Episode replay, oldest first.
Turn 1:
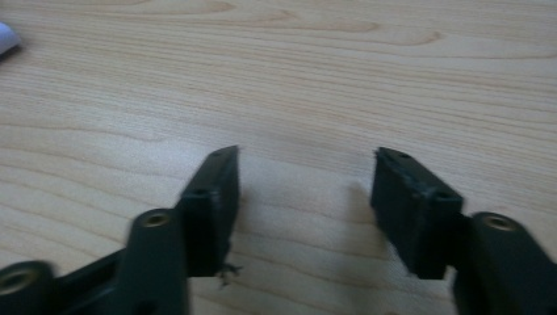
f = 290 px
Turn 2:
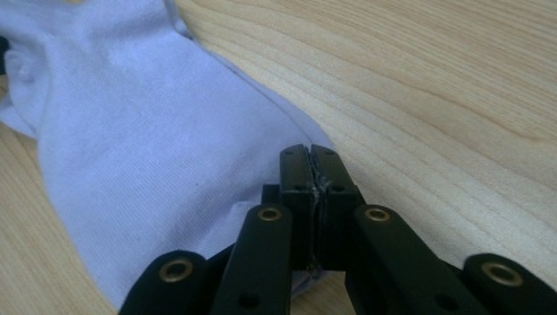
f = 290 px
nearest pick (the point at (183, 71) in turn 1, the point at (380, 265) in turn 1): the point at (380, 265) in turn 1
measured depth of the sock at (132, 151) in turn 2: 10 cm
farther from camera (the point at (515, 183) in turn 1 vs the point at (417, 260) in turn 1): the point at (515, 183) in turn 1
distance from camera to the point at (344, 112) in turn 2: 12 cm
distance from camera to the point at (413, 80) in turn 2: 13 cm
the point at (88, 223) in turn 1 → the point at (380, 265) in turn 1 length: 11 cm
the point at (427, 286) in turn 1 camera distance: 9 cm
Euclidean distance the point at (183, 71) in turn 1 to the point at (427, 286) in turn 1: 14 cm
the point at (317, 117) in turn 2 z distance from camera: 13 cm
